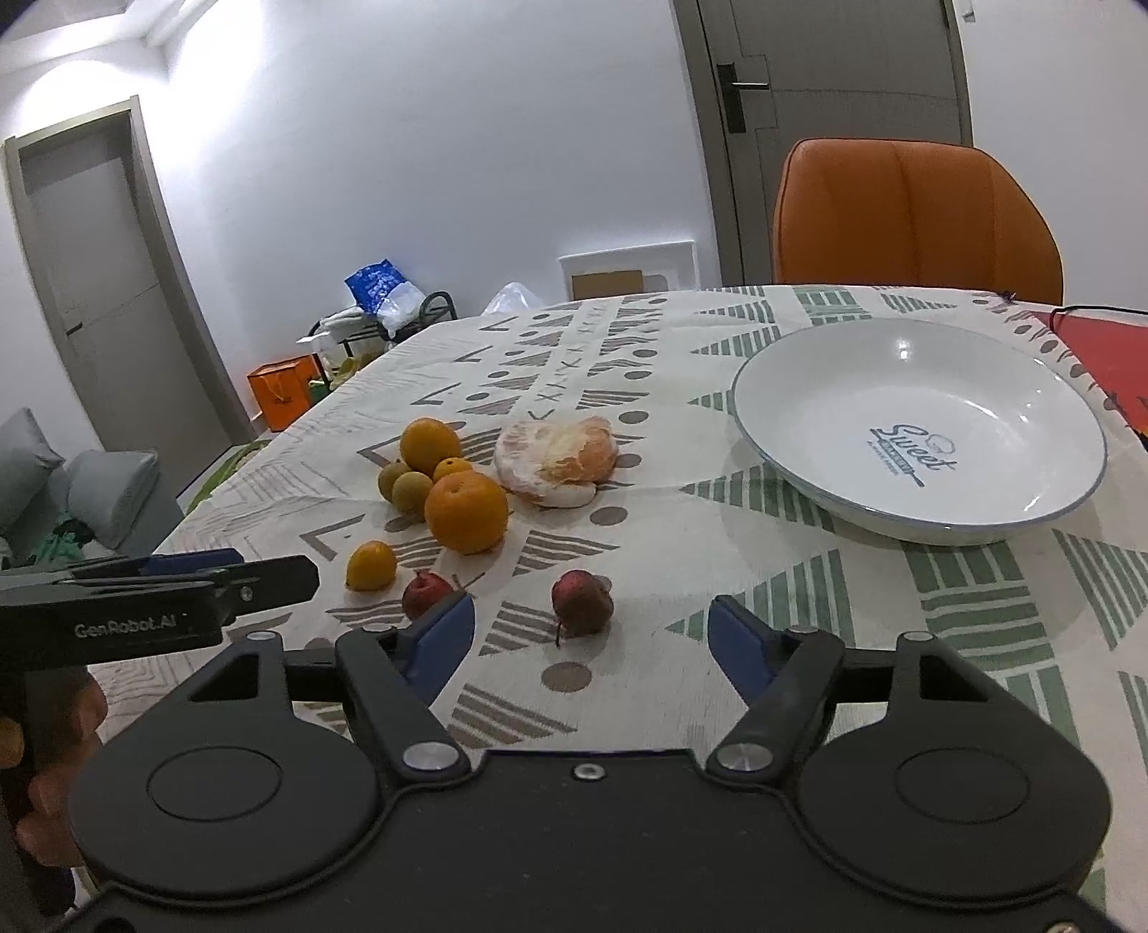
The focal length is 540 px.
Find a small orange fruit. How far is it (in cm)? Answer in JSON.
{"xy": [428, 442], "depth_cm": 31.9}
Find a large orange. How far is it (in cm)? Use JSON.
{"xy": [468, 509], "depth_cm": 25.2}
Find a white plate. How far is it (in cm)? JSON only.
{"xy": [926, 432], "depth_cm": 26.2}
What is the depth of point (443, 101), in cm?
150.3
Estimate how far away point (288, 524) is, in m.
0.325
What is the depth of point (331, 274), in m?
2.031
